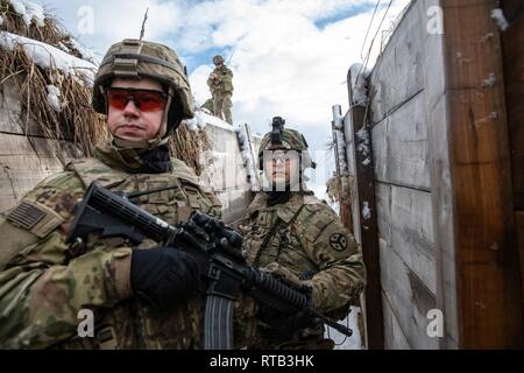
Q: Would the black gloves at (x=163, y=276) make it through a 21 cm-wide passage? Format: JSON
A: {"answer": true}
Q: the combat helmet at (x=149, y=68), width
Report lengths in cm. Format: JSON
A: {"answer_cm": 26.2}
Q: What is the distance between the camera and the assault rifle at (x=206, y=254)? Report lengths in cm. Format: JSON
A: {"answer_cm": 104.3}
